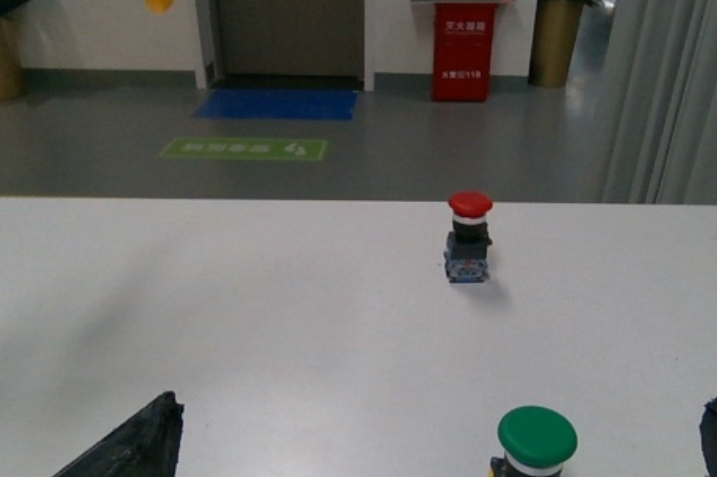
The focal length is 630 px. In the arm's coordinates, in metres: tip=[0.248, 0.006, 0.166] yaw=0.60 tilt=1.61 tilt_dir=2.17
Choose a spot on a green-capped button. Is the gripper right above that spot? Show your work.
Green-capped button: at (534, 474)
Where the gripper would land: below the picture
Gap right in the picture: about 0.061 m
Gap up in the picture: about 0.135 m
Picture right, in the arm's axes = (cos(yaw), sin(yaw)) = (cos(0.60), sin(0.60)) = (0.825, 0.565)
Picture up, in the arm's axes = (-sin(yaw), cos(yaw)) = (-0.565, 0.825)
Move = gap right * picture right + gap up * picture up = 0.061 * (0.825, 0.565) + 0.135 * (-0.565, 0.825) = (-0.026, 0.146) m
New position = tip + move = (0.248, 0.006) + (-0.026, 0.146) = (0.222, 0.152) m
Length of the move = sqrt((-0.026)^2 + 0.146^2) = 0.148 m
Lined up (within 0.02 m)? 0.148 >= 0.02, so no
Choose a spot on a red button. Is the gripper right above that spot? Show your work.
Red button: at (470, 236)
Where the gripper would land: below the picture
Gap right in the picture: about 0.065 m
Gap up in the picture: about 0.410 m
Picture right, in the arm's axes = (cos(yaw), sin(yaw)) = (cos(0.60), sin(0.60)) = (0.825, 0.565)
Picture up, in the arm's axes = (-sin(yaw), cos(yaw)) = (-0.565, 0.825)
Move = gap right * picture right + gap up * picture up = 0.065 * (0.825, 0.565) + 0.410 * (-0.565, 0.825) = (-0.178, 0.375) m
New position = tip + move = (0.248, 0.006) + (-0.178, 0.375) = (0.070, 0.381) m
Length of the move = sqrt((-0.178)^2 + 0.375^2) = 0.415 m
Lined up (within 0.02 m)? 0.415 >= 0.02, so no
